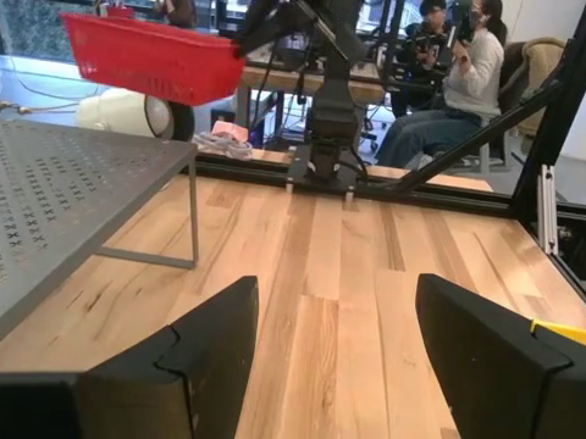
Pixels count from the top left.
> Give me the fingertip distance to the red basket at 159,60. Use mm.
334 mm
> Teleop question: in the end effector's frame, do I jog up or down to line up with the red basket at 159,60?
up
